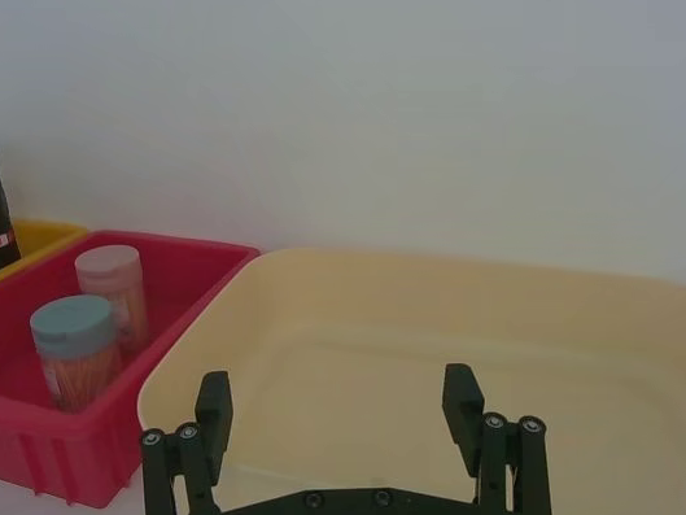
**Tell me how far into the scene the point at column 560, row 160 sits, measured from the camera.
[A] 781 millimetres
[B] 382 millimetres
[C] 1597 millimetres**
B

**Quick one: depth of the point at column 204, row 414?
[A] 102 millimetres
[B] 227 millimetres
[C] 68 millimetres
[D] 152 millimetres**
D

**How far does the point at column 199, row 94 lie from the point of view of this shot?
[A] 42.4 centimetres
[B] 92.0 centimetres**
A

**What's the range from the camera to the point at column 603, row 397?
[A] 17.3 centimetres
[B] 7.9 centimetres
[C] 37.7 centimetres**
C

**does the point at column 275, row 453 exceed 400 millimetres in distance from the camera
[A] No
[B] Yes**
A

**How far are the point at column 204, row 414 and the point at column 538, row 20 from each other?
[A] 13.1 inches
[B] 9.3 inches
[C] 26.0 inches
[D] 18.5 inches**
A

